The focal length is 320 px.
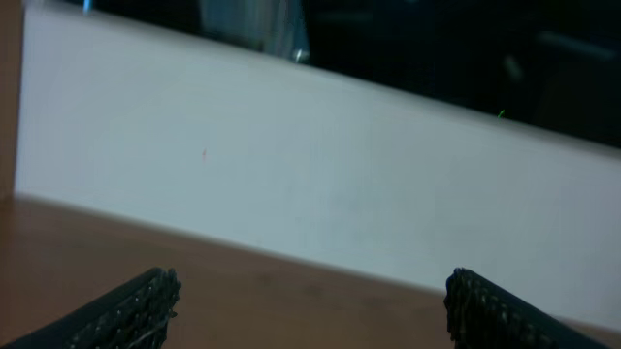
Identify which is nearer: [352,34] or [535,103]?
[352,34]

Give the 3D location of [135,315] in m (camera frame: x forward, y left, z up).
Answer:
(0.076, 0.043, -0.034)

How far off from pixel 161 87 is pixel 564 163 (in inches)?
31.72

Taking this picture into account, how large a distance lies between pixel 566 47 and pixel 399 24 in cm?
34.5

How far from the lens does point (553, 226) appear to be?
65.7cm

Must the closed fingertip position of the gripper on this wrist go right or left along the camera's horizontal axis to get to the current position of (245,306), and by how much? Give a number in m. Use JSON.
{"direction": "left", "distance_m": 0.101}

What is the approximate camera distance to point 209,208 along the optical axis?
2.079 ft

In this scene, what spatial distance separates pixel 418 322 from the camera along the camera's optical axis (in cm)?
55.1

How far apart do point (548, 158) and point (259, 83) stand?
0.593 metres

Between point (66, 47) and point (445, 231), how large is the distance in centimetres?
81.1

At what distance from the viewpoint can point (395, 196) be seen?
0.636 m

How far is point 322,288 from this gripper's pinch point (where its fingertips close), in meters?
0.518

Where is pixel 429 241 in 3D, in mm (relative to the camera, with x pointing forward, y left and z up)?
(657, -242, -140)

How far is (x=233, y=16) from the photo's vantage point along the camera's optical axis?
0.591 m

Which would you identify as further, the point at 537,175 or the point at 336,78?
the point at 537,175

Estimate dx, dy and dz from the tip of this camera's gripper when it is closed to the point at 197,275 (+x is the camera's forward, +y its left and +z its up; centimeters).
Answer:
(42.4, 19.1, -13.3)

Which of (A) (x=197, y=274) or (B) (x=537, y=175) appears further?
(B) (x=537, y=175)

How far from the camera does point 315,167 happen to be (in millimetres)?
621

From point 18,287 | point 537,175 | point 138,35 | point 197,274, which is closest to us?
point 18,287

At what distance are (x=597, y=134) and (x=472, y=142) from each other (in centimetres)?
29.6

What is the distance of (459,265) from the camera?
2.196 feet

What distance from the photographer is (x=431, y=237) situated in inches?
25.82

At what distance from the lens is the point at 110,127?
1.968ft

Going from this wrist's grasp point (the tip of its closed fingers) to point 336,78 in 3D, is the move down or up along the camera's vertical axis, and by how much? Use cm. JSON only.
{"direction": "up", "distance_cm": 21.6}

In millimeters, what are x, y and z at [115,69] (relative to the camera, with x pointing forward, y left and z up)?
(579, 366, 196)

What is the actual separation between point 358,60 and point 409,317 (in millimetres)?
489

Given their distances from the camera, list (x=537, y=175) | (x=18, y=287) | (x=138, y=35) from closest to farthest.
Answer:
1. (x=18, y=287)
2. (x=138, y=35)
3. (x=537, y=175)
